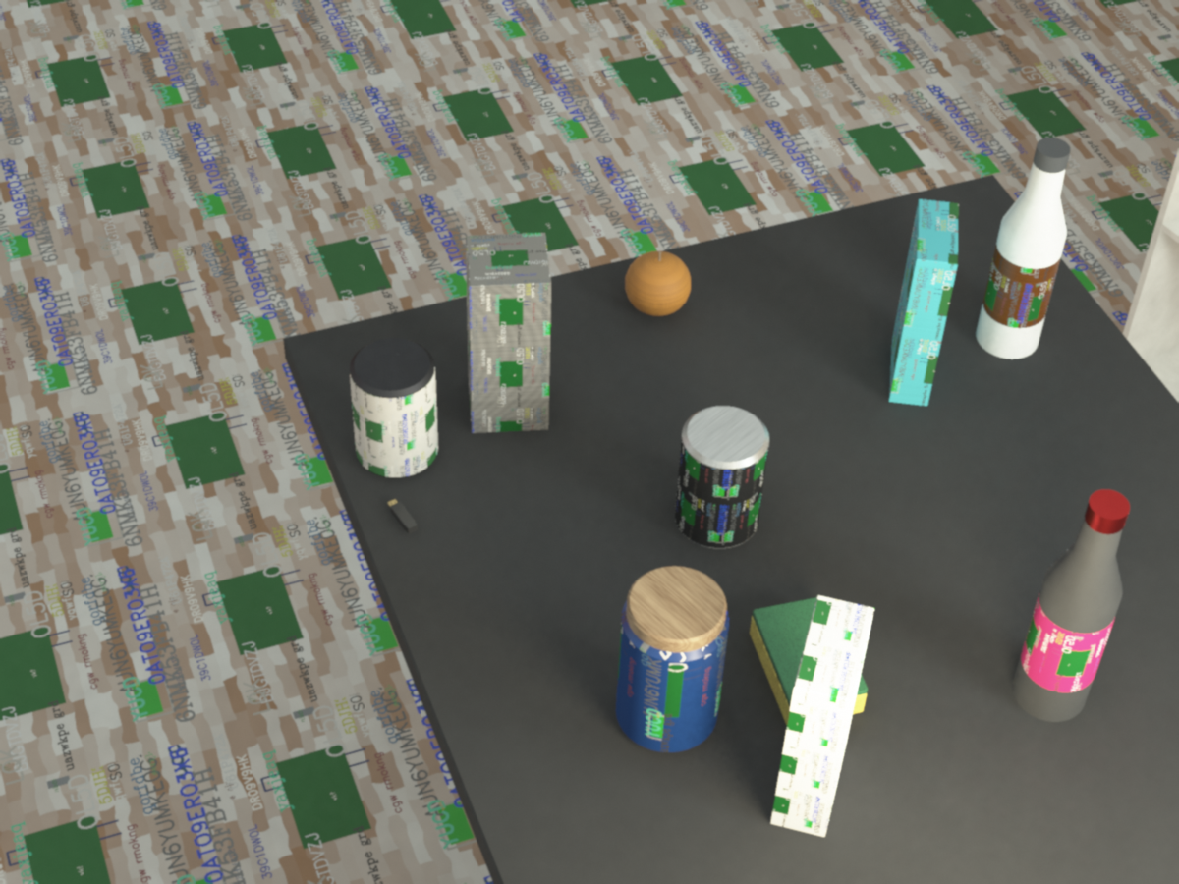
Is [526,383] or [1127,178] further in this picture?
[1127,178]

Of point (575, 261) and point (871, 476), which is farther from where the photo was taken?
point (575, 261)

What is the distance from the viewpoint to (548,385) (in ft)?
5.902

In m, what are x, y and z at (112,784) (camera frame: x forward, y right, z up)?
(2.294, -0.547, -0.392)

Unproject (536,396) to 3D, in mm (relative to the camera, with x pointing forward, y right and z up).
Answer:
(1807, -47, 41)

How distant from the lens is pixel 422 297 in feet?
9.460

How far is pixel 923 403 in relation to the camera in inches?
73.77

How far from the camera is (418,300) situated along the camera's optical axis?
2879 millimetres

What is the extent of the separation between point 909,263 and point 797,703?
0.547m

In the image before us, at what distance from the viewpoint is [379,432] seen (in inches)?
68.82

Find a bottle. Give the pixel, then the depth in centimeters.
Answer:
(1026, 258), 183.5 centimeters

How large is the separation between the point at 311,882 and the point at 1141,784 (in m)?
0.995

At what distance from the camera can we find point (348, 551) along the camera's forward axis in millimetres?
2547

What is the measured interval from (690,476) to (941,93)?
5.721ft

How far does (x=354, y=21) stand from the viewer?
132.04 inches

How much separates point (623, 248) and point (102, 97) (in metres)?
0.892

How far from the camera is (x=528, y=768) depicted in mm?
1582

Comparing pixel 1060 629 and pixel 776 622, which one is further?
pixel 776 622
